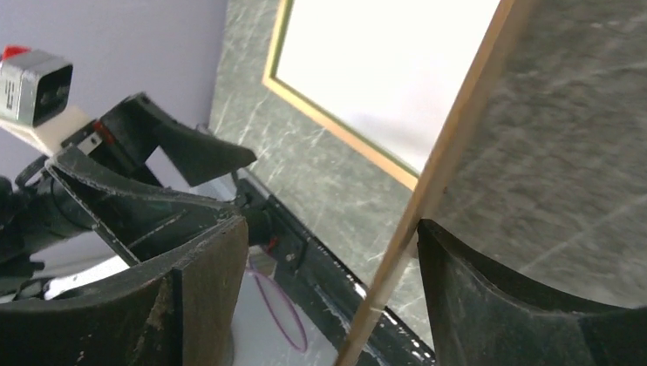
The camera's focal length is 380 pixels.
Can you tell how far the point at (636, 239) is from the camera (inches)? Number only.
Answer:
10.8
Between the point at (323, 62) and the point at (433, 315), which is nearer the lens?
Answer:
point at (433, 315)
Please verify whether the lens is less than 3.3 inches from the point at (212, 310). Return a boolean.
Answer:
False
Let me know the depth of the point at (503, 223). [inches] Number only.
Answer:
13.8
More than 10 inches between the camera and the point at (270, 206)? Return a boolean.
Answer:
True
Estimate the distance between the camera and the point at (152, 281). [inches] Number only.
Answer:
3.3
